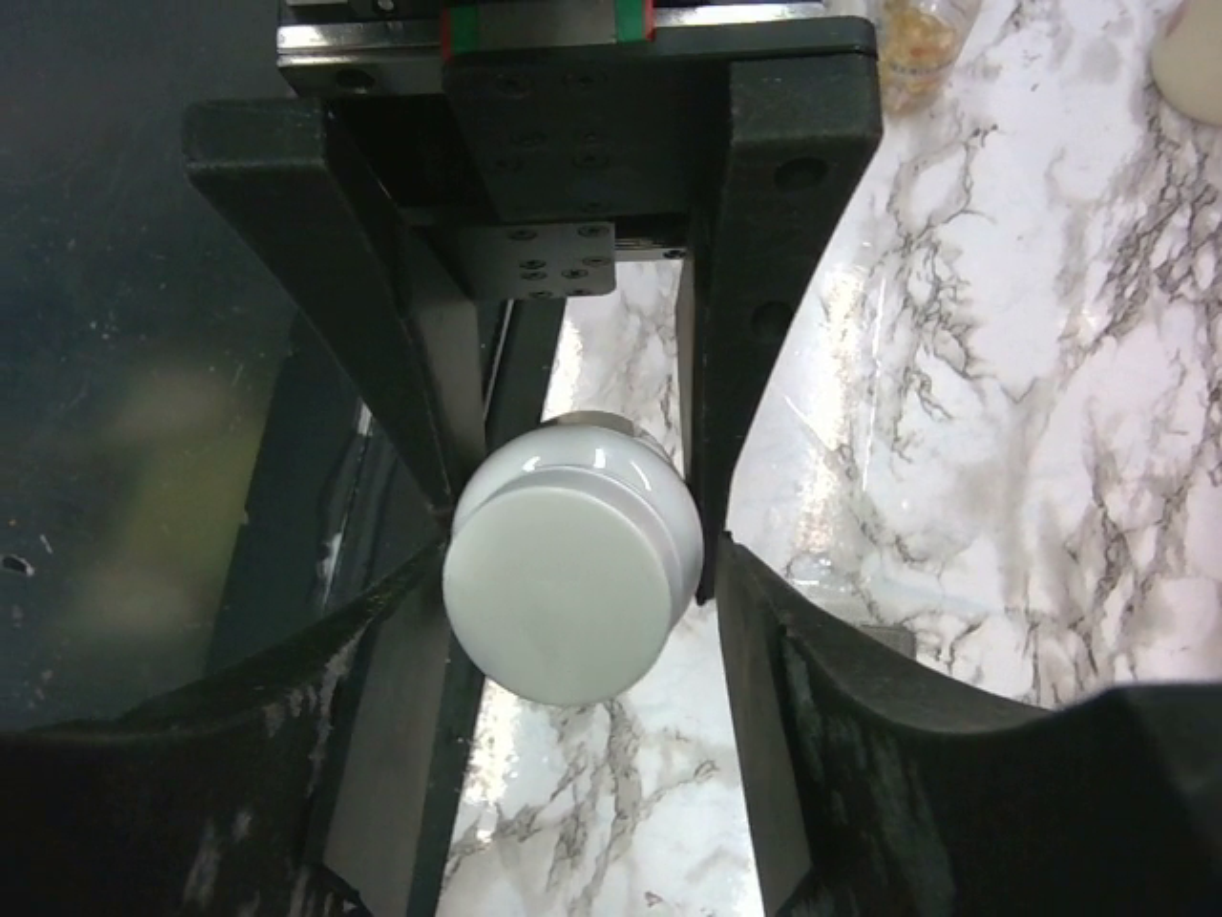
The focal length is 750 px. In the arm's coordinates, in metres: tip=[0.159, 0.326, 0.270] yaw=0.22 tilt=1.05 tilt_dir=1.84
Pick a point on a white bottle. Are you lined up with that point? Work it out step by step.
White bottle: pixel (575, 558)
Spot straight below the gripper: (585, 561)
Offset right in the image: about 0.003 m
Offset up in the image: about -0.001 m
Image right, in the arm's axes = (cos(yaw), sin(yaw)) = (cos(0.22), sin(0.22)) = (0.976, 0.218)
Image up, in the arm's axes = (-sin(yaw), cos(yaw)) = (-0.218, 0.976)
Move = offset right * image right + offset up * image up = 0.003 * (0.976, 0.218) + (-0.001) * (-0.218, 0.976) = (0.003, 0.000) m
Target = tip + move = (0.159, 0.326) + (0.003, 0.000) = (0.162, 0.326) m
Distance to move = sqrt(0.003^2 + 0.000^2) = 0.003 m
Lined up (within 0.02 m)? 0.003 < 0.02, so yes
